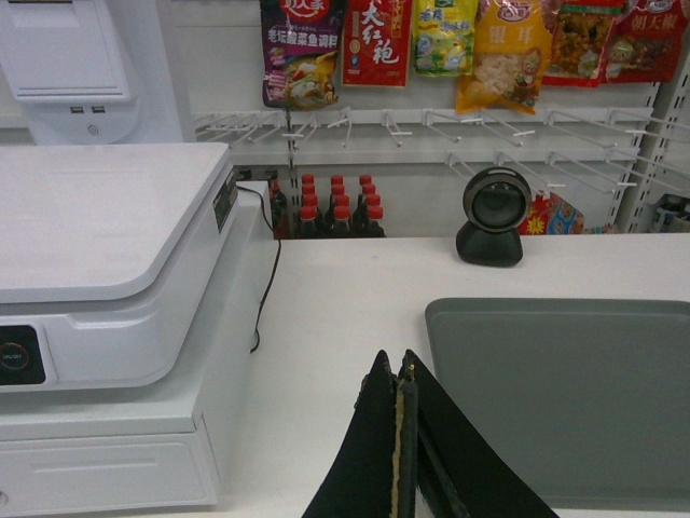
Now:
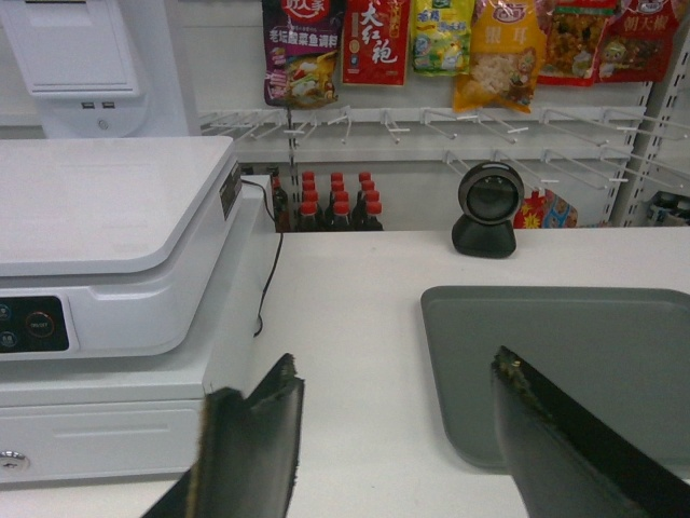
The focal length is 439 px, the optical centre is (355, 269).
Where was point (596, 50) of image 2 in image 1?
[603, 49]
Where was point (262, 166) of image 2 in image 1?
[260, 169]
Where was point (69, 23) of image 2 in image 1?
[55, 24]
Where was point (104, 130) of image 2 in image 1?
[94, 135]
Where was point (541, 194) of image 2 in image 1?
[546, 197]
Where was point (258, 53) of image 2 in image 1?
[256, 53]
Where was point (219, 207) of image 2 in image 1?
[212, 219]
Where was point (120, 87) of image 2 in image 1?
[110, 91]
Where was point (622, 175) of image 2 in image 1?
[628, 177]
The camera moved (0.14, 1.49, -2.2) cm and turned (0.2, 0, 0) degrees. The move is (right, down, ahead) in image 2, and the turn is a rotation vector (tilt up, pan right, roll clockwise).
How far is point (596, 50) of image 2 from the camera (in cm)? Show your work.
Same point in image 1: (603, 49)
Lens distortion: small
Corrected for the turn = (603, 49) rotated by (-0.2, 0, 0) degrees = (603, 51)
Parallax in x = 603 - 596 = 7 px, too small to triangulate
Depth by eye ≈ 97.5 cm
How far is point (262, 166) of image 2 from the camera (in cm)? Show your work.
Same point in image 1: (260, 169)
Lens distortion: small
Corrected for the turn = (260, 169) rotated by (-0.2, 0, 0) degrees = (260, 171)
Parallax in y = 171 - 166 = 5 px, too small to triangulate
Depth by eye ≈ 108.3 cm
